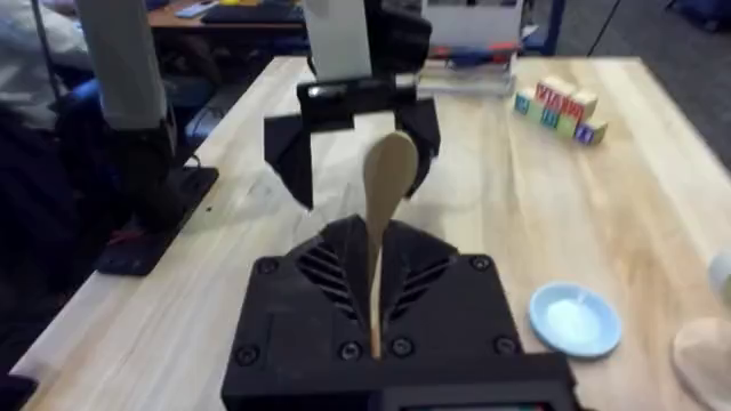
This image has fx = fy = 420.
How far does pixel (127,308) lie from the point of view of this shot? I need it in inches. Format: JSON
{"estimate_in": 17.8}
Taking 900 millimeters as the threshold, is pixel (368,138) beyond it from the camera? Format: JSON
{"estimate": false}
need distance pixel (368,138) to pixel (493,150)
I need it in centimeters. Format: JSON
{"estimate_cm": 19.6}
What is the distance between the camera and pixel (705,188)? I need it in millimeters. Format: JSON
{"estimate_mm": 527}
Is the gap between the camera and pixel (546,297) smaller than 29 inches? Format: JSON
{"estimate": true}
